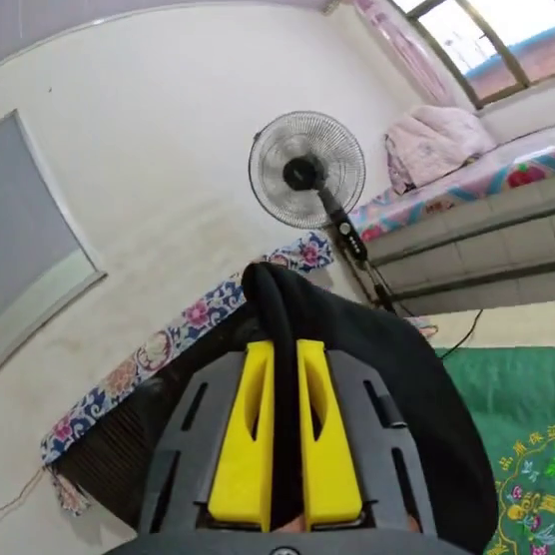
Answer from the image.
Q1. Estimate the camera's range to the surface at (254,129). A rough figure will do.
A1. About 2012 mm

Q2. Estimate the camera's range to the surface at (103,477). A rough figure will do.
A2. About 1076 mm

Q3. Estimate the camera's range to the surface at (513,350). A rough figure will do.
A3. About 622 mm

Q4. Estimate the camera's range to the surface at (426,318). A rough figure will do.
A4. About 1158 mm

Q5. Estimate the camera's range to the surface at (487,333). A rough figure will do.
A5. About 783 mm

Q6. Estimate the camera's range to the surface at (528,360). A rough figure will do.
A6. About 553 mm

